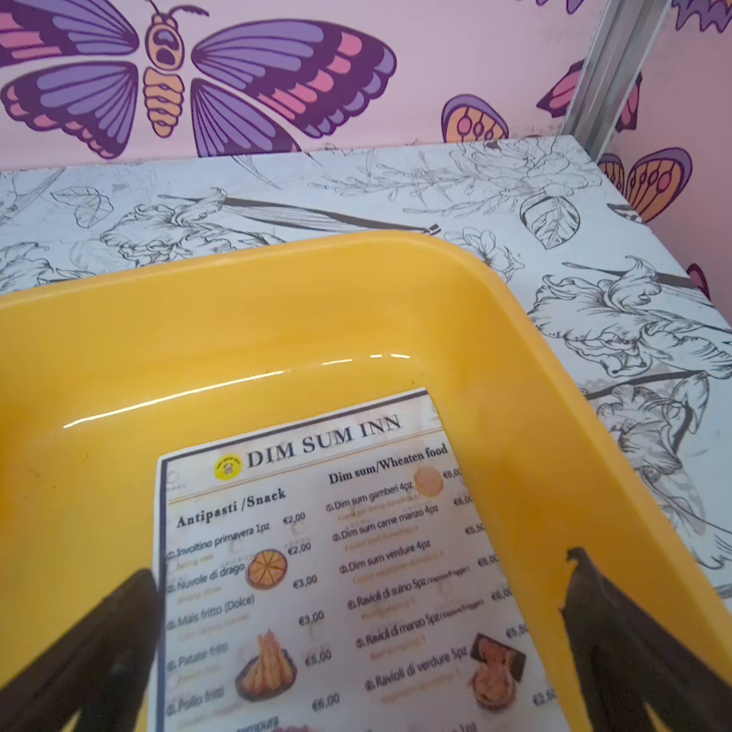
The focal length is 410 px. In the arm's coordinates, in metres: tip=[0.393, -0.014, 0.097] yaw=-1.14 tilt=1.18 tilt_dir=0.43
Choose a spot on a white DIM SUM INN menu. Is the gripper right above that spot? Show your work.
White DIM SUM INN menu: pixel (343, 616)
Where the gripper would land: (362, 650)
Offset right in the picture ≈ -0.007 m
Offset up in the picture ≈ 0.011 m
Picture right, in the arm's axes = (cos(yaw), sin(yaw)) = (cos(-1.14), sin(-1.14)) = (0.418, -0.909)
Picture up, in the arm's axes = (-sin(yaw), cos(yaw)) = (0.909, 0.418)
Move = offset right · picture right + offset up · picture up = -0.007 · (0.418, -0.909) + 0.011 · (0.909, 0.418) = (0.007, 0.011) m
New position = tip + move = (0.393, -0.014) + (0.007, 0.011) = (0.400, -0.003) m
Length of the move = √(0.007² + 0.011²) = 0.013 m
Lined up (within 0.02 m)? 0.013 < 0.02, so yes
